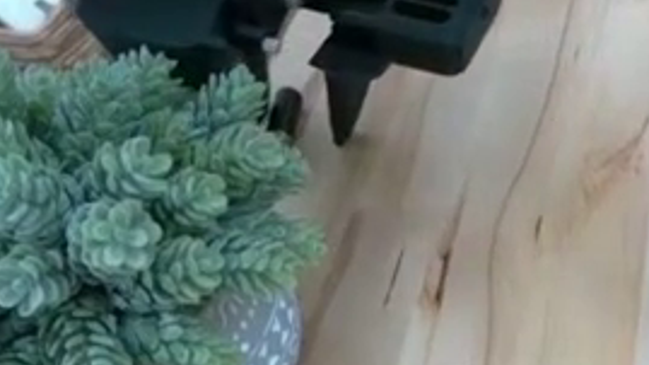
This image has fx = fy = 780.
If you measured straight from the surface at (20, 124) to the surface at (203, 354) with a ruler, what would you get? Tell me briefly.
Just about 77 mm.

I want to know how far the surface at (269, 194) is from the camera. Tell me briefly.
It's about 249 mm away.

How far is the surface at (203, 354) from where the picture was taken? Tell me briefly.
Looks like 231 mm.

